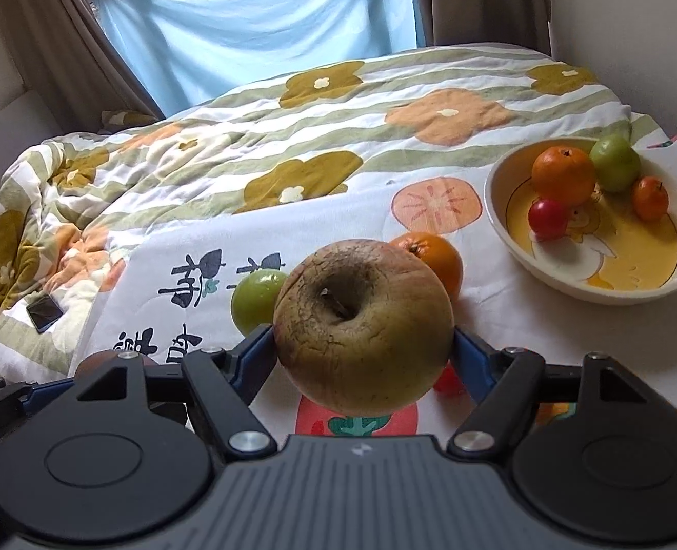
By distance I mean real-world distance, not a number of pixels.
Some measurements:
(1) How much distance lies between the spot at 488,360 and the spot at 400,220, point to point?
Solution: 250mm
(2) At what distance from the camera does the spot at 404,102 appear?
Solution: 889mm
(3) how far away is the spot at 383,526 from the spot at 404,102
Solution: 980mm
(4) Is the spot at 400,220 in excess of 200mm from the lens?
Solution: Yes
(5) Tell me the distance from the viewpoint to the spot at 383,526.
Solution: 42mm
(6) Who's farther from the camera here, the spot at 343,264 or the spot at 68,185?
Solution: The spot at 68,185
(7) The spot at 671,178 is further than the spot at 488,360 by how much?
Solution: 142mm
(8) What is the direct line distance between the spot at 68,185 and the spot at 671,178?
Solution: 1357mm
